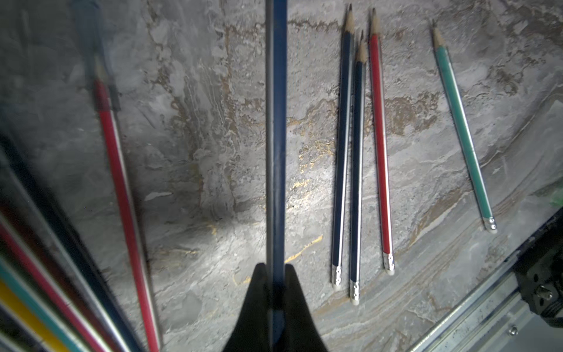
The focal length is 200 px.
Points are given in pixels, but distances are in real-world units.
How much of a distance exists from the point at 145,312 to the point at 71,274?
0.150 feet

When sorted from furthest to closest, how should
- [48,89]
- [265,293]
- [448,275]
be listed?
[448,275], [48,89], [265,293]

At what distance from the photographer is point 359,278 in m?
0.162

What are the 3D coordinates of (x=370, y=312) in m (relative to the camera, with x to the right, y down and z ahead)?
(0.081, 0.118, 0.169)

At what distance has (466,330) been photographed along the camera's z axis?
20.2 cm

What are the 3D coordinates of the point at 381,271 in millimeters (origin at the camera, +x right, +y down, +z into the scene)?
(88, 83, 166)

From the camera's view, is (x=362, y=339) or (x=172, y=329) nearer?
(x=172, y=329)

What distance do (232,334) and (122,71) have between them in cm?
12.6

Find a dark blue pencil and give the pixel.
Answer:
(275, 122)

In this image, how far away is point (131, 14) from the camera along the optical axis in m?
0.102

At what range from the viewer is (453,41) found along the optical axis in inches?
5.88

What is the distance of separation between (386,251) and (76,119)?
0.219 metres

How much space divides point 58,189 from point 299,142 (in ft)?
0.450

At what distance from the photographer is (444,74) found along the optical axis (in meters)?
0.147

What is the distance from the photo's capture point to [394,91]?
0.472ft

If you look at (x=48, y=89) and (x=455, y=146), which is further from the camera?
(x=455, y=146)

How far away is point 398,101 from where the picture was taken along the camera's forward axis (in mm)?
146

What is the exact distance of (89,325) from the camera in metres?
0.113
